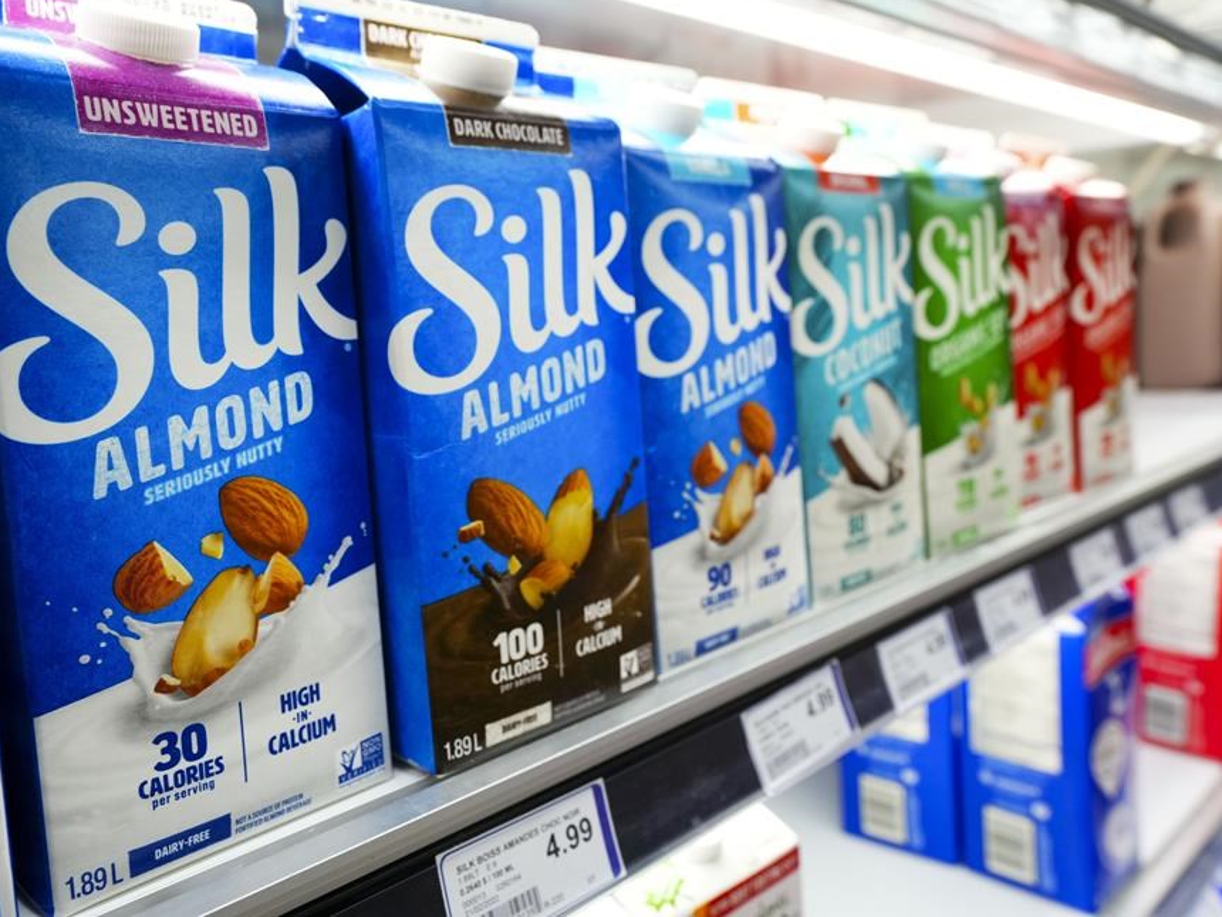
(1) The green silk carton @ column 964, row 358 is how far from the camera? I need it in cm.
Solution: 66.7
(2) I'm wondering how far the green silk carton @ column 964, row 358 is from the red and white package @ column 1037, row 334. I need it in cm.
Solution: 9.2
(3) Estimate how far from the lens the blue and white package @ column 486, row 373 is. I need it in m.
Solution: 0.450
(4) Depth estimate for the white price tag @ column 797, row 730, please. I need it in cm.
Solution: 53.6
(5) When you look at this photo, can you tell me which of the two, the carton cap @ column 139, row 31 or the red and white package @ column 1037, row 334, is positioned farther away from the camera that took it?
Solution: red and white package
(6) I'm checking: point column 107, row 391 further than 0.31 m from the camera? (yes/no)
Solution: yes
